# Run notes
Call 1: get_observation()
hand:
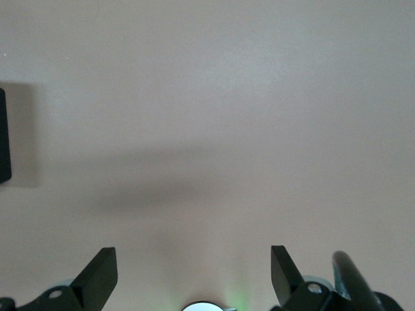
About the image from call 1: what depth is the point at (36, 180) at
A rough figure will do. 667 mm
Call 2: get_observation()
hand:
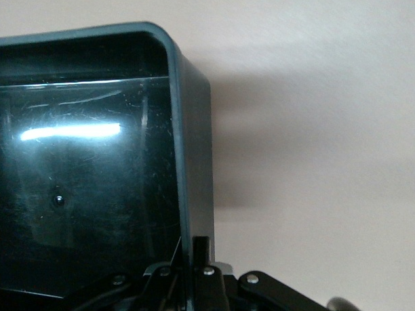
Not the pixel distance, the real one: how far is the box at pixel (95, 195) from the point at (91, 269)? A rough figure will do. 83 mm
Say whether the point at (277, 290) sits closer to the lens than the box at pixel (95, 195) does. yes
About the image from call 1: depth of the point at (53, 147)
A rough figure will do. 649 mm
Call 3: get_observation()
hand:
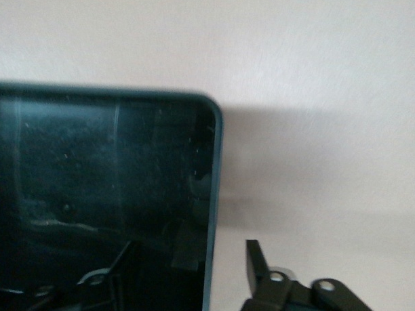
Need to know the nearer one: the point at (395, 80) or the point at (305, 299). the point at (305, 299)
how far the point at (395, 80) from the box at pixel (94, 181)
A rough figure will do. 244 mm
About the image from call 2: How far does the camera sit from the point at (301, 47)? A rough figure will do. 209 mm
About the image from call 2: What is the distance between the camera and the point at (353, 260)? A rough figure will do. 256 mm
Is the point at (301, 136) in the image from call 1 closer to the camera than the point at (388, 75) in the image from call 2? no
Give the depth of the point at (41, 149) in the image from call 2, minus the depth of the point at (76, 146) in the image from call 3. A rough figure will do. 72 mm
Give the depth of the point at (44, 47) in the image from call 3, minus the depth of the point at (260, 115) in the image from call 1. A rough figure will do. -380 mm
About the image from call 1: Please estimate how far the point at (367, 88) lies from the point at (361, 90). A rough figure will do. 14 mm
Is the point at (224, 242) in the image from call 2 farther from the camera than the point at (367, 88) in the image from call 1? no
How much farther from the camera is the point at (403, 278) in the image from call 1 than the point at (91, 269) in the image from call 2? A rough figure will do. 421 mm
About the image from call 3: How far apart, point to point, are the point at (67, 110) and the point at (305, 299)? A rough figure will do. 181 mm
